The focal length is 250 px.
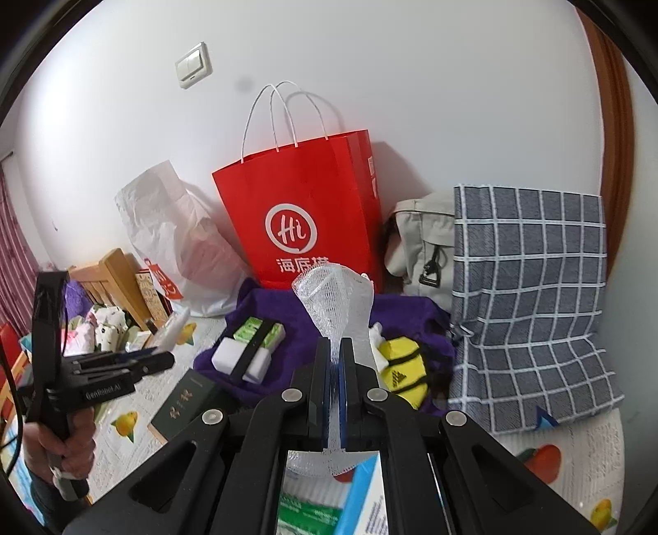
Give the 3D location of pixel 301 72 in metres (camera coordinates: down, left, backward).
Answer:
(-0.352, 0.056, -0.320)

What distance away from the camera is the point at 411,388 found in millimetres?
246

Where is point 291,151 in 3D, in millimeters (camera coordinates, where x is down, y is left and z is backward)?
(-169, 57, -300)

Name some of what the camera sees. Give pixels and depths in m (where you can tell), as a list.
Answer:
- dark green box [185,405]: 0.261 m
- white foam net sleeve [335,296]
- red paper bag [304,206]: 0.344 m
- checked grey cloth bag [531,296]: 0.257 m

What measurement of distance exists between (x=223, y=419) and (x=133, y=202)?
0.424 m

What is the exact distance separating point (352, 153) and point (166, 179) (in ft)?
1.001

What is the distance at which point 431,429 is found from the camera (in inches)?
2.59

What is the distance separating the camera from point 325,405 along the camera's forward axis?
7.7cm

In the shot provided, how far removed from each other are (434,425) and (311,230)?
32.8 cm

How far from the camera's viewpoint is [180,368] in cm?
39.8

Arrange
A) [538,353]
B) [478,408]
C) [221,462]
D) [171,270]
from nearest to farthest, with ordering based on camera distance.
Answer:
[221,462]
[478,408]
[538,353]
[171,270]

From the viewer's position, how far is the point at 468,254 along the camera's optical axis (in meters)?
0.261

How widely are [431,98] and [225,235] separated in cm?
51.9

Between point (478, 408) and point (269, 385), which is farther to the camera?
point (269, 385)

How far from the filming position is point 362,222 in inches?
13.40

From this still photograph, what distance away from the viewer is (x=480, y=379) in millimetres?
254

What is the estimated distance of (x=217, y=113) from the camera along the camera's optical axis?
0.391 metres

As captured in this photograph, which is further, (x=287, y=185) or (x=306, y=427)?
(x=287, y=185)
